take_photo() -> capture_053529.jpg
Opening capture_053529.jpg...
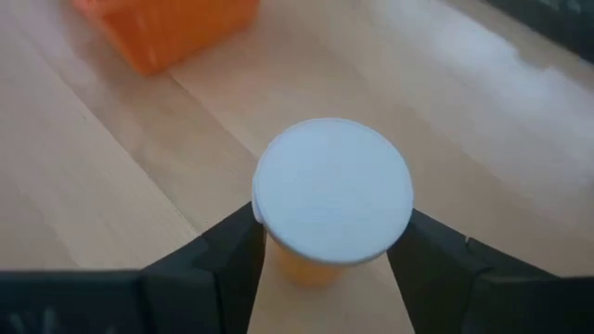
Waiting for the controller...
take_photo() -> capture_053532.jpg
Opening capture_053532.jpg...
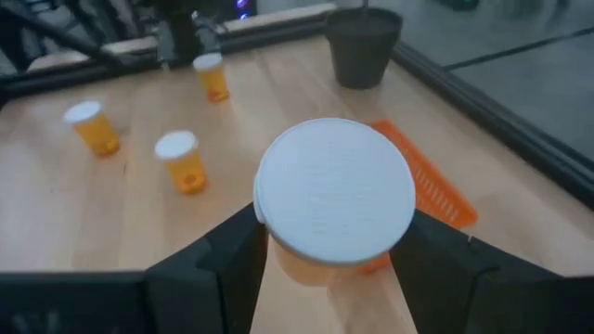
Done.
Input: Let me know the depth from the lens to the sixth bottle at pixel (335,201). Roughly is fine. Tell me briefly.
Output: Close to 8 centimetres.
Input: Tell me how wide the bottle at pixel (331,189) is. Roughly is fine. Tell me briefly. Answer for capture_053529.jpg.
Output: roughly 5 centimetres
